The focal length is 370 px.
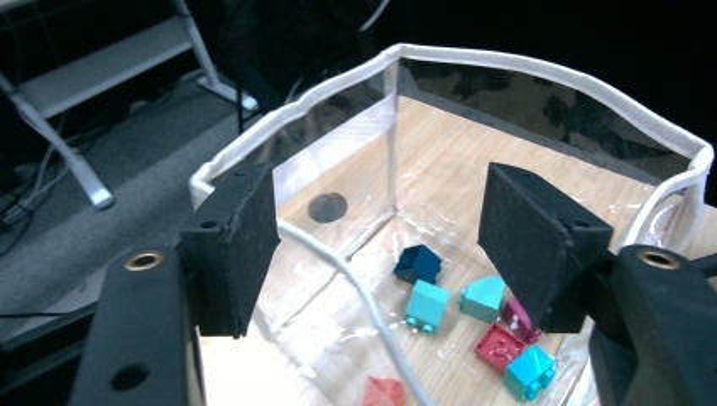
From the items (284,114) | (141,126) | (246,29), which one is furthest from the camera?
(141,126)

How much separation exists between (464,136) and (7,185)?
205.7 centimetres

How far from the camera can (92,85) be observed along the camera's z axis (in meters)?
1.64

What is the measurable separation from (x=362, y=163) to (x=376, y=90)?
0.10 m

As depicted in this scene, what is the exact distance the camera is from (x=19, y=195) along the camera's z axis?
1.61 m

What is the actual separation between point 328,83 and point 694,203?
0.22 m

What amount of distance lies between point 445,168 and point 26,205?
1878mm

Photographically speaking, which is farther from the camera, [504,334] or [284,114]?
[504,334]

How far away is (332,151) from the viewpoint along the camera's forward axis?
29.6 centimetres

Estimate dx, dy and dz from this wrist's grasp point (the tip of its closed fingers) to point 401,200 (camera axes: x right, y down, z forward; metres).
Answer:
(0.048, 0.001, 0.347)

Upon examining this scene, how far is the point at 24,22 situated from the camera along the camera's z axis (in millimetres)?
1456

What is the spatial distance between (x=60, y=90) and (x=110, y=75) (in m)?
0.21

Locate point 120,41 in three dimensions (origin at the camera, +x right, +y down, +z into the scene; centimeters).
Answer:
(-109.2, -74.5, 167.3)

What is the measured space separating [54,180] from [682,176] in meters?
2.14

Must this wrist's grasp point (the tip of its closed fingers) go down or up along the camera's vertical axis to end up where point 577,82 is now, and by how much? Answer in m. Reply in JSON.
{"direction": "up", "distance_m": 0.072}

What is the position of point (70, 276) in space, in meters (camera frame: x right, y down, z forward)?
(-1.019, 0.258, 1.286)

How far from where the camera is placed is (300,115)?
254 millimetres

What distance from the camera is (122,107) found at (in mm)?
1953

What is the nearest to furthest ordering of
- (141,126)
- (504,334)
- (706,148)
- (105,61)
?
(706,148) < (504,334) < (105,61) < (141,126)

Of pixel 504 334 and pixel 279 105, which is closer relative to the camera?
pixel 504 334

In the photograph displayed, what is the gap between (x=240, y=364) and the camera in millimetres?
342

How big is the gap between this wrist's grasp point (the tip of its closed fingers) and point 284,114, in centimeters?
15.5

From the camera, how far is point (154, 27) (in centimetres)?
171.8

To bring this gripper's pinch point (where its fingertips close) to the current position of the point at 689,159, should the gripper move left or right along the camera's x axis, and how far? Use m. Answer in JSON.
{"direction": "right", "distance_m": 0.153}

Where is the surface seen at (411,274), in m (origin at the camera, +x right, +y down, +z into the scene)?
(0.053, 0.071, 0.364)

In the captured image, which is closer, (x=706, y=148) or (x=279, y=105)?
(x=706, y=148)

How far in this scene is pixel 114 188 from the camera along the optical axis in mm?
1571
